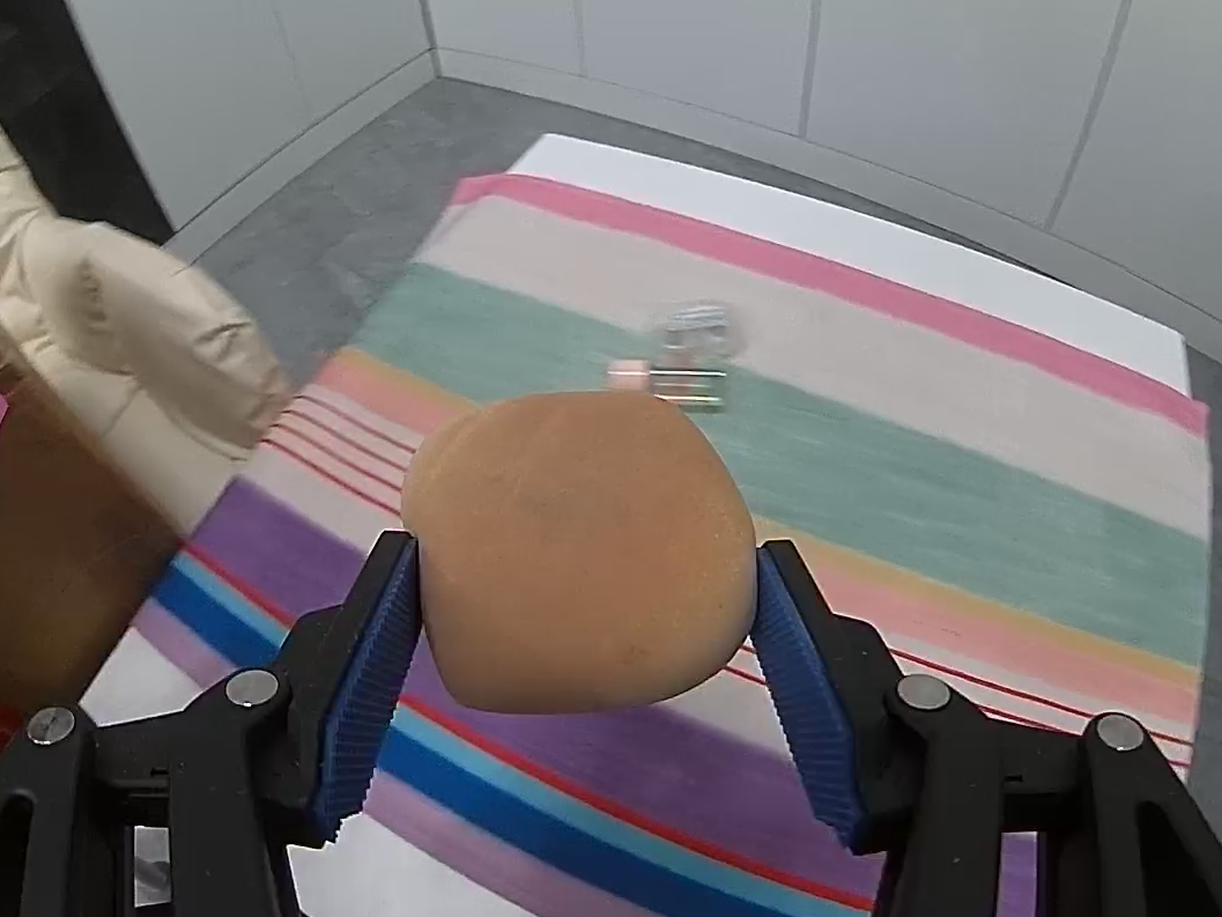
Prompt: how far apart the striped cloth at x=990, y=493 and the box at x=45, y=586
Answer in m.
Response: 0.495

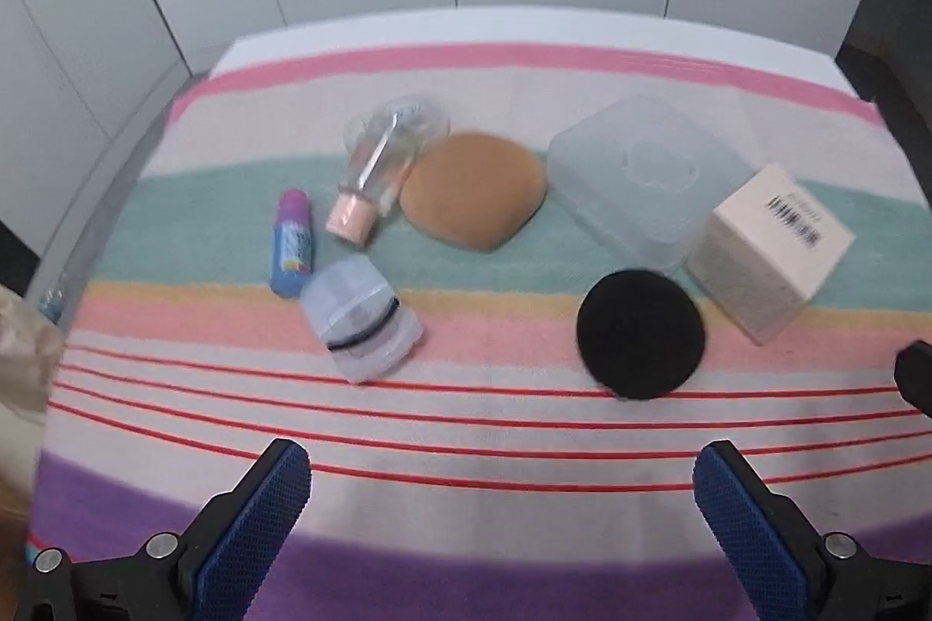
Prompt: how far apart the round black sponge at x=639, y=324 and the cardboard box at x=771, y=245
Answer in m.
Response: 0.061

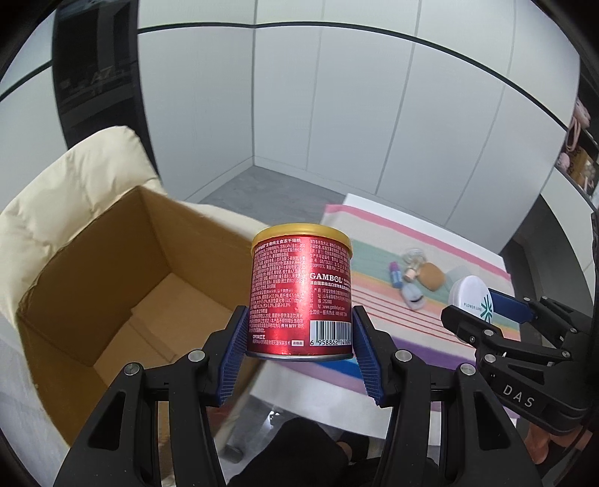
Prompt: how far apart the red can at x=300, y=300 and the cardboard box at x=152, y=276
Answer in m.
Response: 0.411

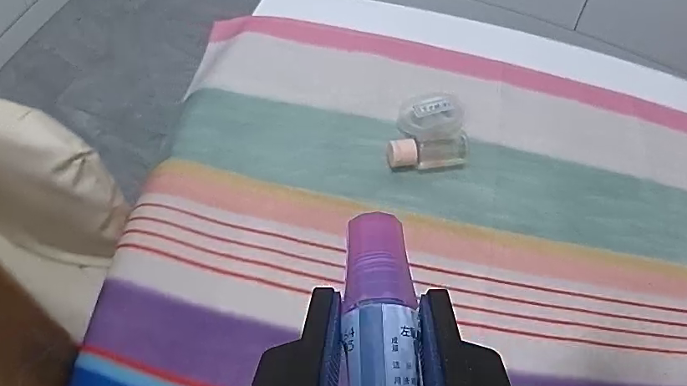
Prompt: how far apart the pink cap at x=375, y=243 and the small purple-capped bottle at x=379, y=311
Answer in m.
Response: 0.023

